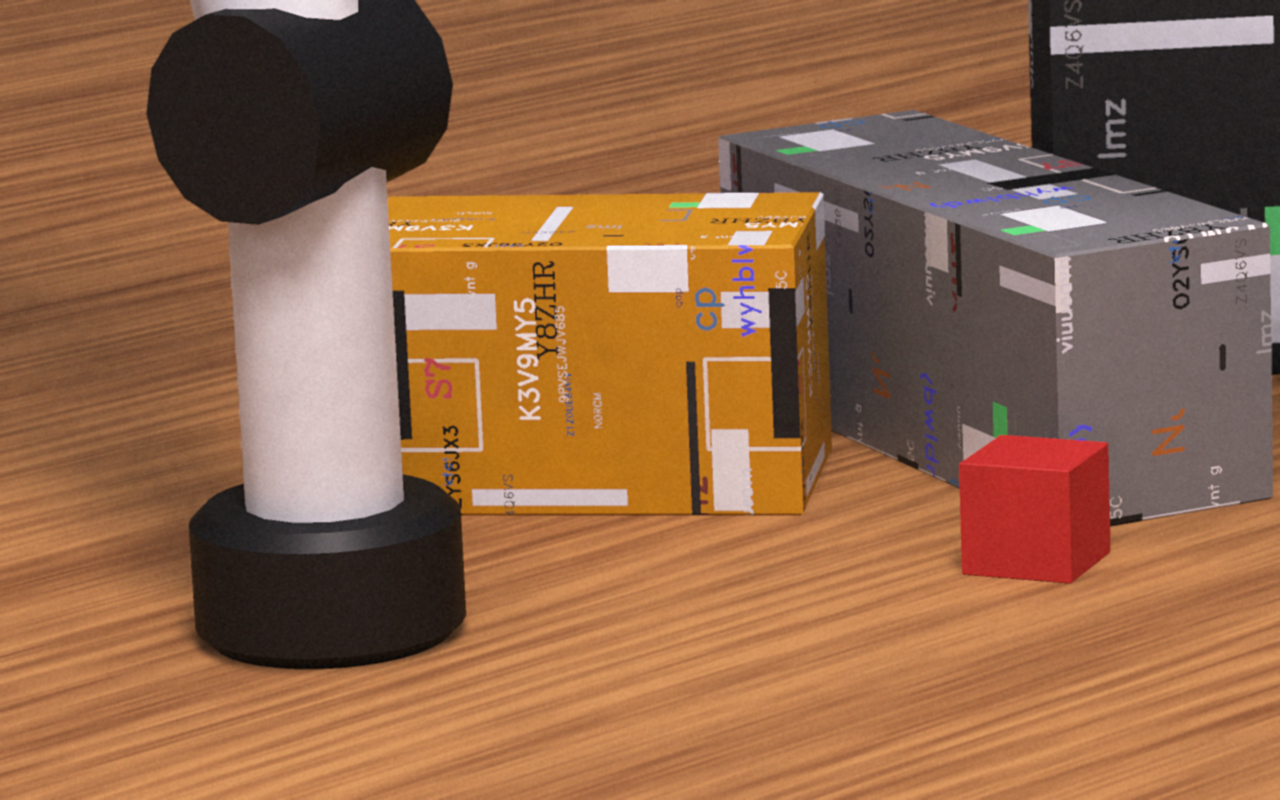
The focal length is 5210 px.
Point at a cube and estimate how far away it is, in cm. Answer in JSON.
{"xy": [1035, 508], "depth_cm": 133.8}
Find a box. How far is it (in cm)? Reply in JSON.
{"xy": [613, 351], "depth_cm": 141.0}
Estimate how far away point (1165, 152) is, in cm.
152.6
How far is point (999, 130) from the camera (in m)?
1.924
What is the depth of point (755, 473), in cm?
141.3
